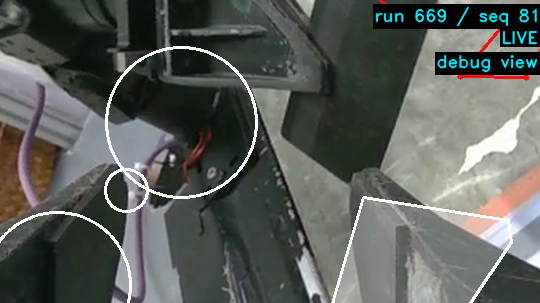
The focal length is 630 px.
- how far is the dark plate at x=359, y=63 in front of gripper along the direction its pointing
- 8.3 cm
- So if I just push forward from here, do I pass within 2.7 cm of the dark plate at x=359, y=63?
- Nope
